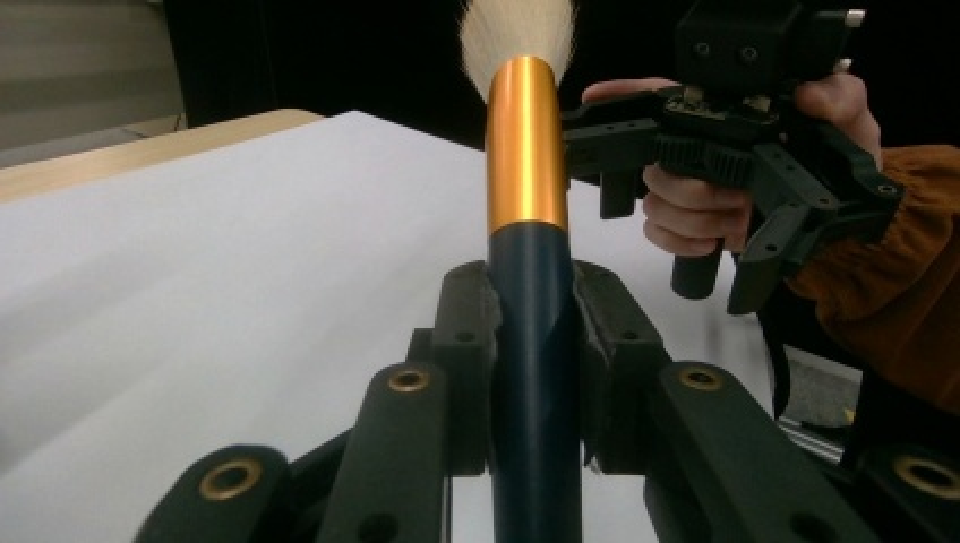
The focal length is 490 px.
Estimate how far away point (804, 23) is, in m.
0.197
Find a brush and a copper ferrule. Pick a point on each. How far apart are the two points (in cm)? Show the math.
Brush: pixel (515, 30), depth ≈ 10.8 cm
Copper ferrule: pixel (528, 182), depth ≈ 9.0 cm
Gap in the image plane ≈ 3.7 cm
Depth gap = 10.8 − 9.0 = 1.8 cm
Distance = √(gap in the image plane² + depth gap²) = √(3.7² + 1.8²) = 4.1 cm
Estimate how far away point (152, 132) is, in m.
1.626
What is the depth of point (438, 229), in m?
0.410
